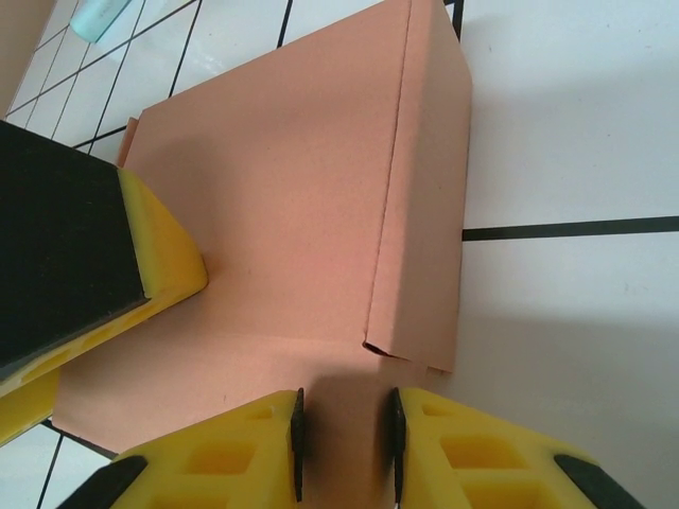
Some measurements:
So how far away from us is the spot at pixel column 31, row 479 in this picture? No need to be exact. Say it as you would aloud. Twenty-two centimetres
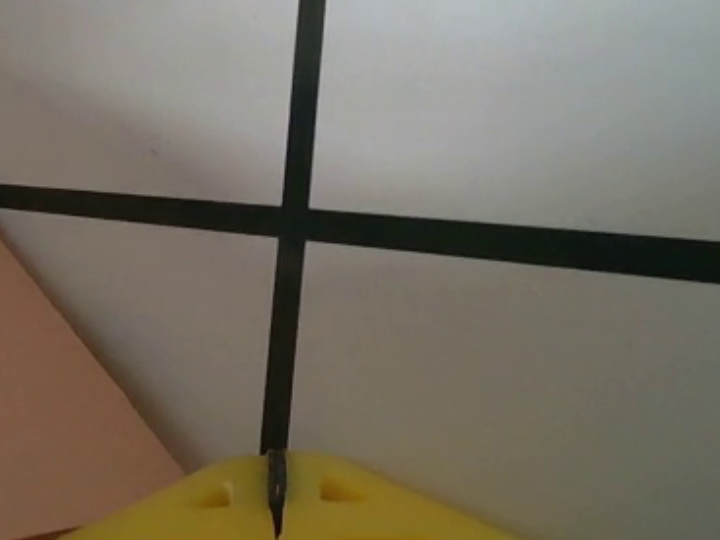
So how far away from us is the spot at pixel column 83, row 73 in this picture? No need to be exact. Say it as you would aloud. Eleven centimetres
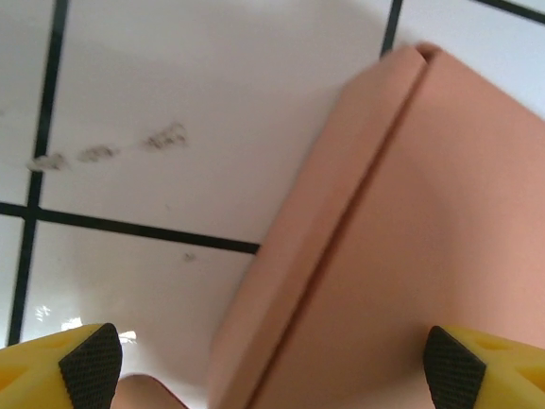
So how far away from us is the spot at pixel column 67, row 27 in this picture? No need to be exact. Say it as you would aloud. Eleven centimetres
